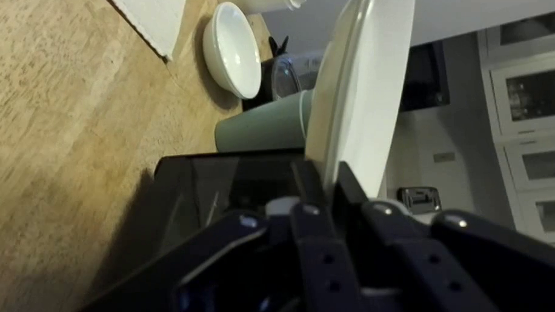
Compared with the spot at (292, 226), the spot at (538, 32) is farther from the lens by 276.4 cm.
